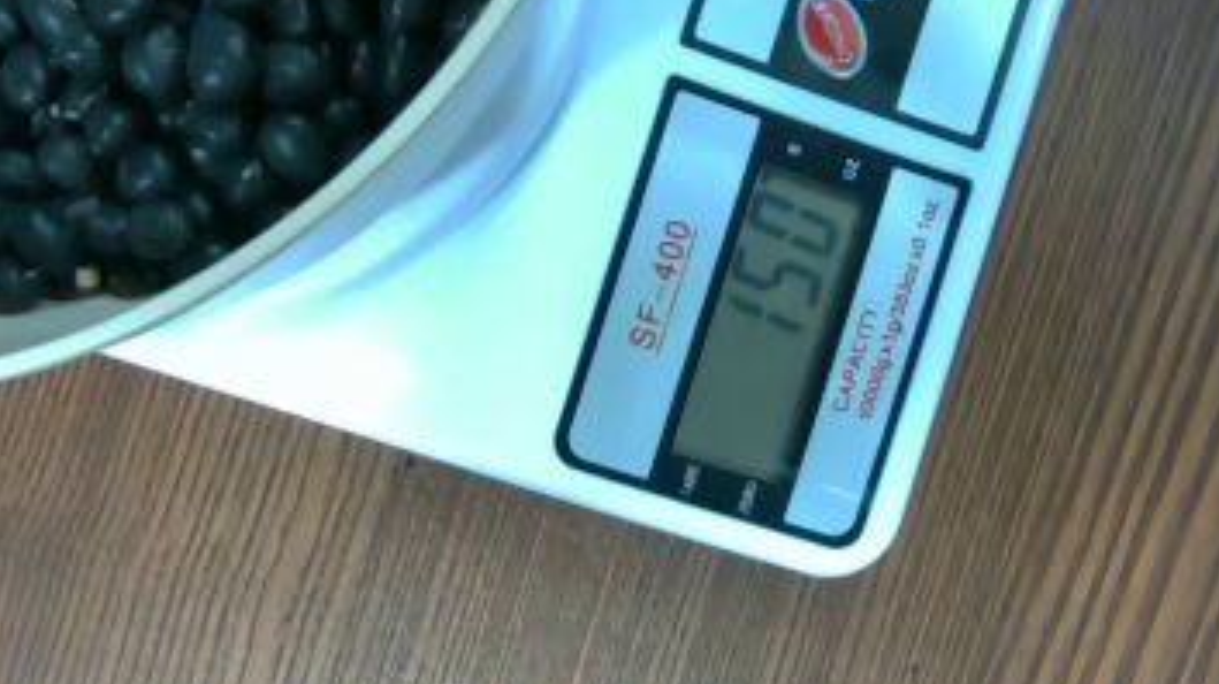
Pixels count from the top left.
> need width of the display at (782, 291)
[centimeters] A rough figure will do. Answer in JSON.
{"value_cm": 2}
